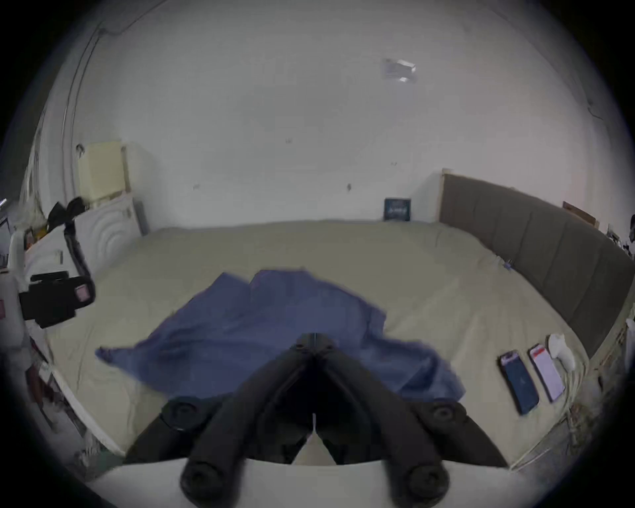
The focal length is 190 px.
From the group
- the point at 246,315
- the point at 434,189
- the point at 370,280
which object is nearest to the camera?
the point at 246,315

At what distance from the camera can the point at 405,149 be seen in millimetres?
917

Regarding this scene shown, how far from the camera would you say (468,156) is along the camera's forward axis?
881 millimetres

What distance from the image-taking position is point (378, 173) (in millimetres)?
995

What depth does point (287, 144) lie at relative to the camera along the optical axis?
92.4 centimetres

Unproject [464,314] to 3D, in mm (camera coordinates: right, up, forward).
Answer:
(353, -143, 346)

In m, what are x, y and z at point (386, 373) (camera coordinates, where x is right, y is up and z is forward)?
(0.114, -0.196, 0.257)

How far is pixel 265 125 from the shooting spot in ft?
2.84

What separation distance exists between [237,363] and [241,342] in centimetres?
5.6

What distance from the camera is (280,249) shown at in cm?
69.6

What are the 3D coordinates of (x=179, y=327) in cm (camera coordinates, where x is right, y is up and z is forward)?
(-31.0, -16.4, 32.9)

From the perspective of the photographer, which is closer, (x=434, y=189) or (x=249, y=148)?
(x=249, y=148)

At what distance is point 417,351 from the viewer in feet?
0.91

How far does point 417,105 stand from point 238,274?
1284 millimetres

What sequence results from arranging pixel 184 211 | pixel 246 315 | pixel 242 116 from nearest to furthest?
1. pixel 246 315
2. pixel 242 116
3. pixel 184 211

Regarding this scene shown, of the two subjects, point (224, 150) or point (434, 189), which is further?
point (434, 189)

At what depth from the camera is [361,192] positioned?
104.8cm

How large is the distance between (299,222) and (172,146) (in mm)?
1044

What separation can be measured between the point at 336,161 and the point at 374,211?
38.0cm

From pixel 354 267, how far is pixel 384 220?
2.204ft

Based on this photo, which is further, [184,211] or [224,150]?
[184,211]

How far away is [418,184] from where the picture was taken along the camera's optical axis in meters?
1.00

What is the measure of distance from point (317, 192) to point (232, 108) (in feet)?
2.42
